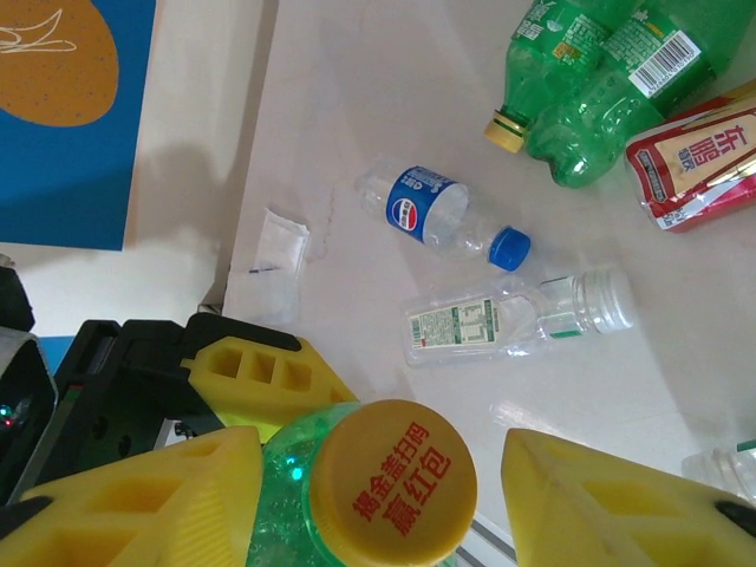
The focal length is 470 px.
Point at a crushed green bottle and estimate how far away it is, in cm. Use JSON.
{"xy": [676, 44], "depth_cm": 24.3}
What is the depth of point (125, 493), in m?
0.07
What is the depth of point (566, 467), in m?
0.07
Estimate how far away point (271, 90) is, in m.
0.62
